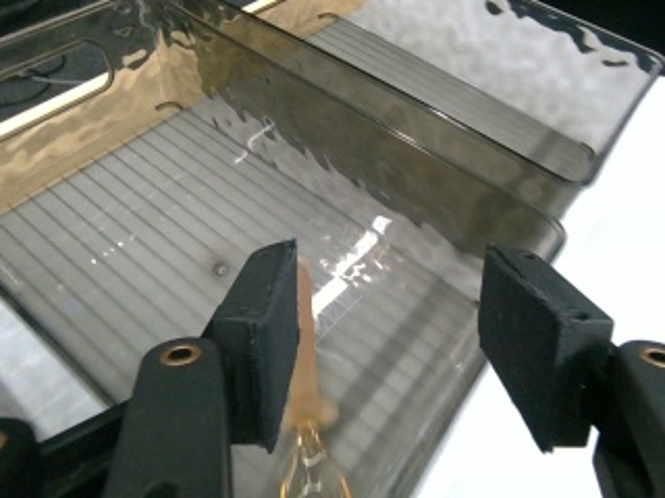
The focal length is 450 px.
Prompt: For this image, determine the depth of pixel (580, 283).
Response: 25.4 centimetres

Prompt: What is the depth value of pixel (173, 137)?
Response: 29.3 centimetres

Prompt: Please tell me the depth of pixel (15, 389) as seen from the camera.
Response: 19.8 centimetres

Prompt: Range to pixel (206, 368)?
Response: 6.6 centimetres

Prompt: Pixel (318, 200) — depth?
Response: 27.2 centimetres

Prompt: How far is it from pixel (15, 389) over to pixel (429, 353)?
Response: 18.5 centimetres

